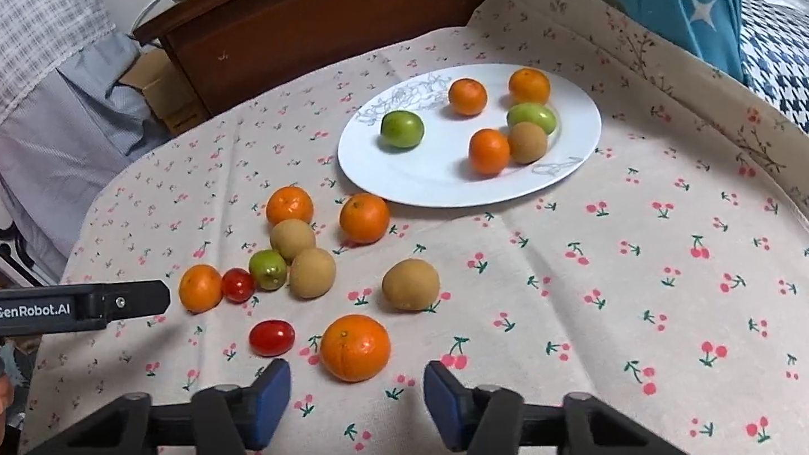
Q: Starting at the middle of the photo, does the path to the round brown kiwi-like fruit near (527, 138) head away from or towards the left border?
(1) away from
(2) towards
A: (1)
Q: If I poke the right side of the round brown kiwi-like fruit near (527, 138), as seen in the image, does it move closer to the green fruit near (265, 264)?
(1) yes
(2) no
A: (1)
